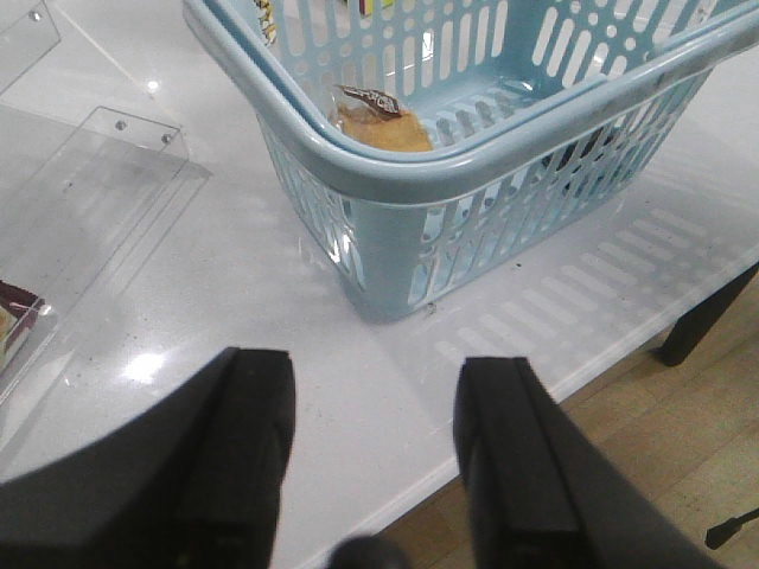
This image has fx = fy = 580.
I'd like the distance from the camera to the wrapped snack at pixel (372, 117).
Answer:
43.7 centimeters
